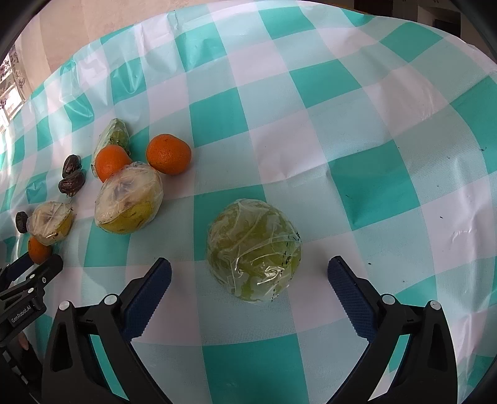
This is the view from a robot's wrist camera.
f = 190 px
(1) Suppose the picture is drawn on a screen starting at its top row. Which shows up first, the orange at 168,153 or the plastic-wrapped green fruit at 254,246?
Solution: the orange
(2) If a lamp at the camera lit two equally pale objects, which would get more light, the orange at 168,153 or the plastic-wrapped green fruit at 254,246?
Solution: the plastic-wrapped green fruit
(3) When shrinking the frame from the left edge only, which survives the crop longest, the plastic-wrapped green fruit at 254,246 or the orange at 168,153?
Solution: the plastic-wrapped green fruit
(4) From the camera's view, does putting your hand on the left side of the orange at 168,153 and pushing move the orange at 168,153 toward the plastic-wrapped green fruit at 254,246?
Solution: yes
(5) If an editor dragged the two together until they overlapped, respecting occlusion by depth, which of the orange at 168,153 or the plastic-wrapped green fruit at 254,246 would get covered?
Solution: the orange
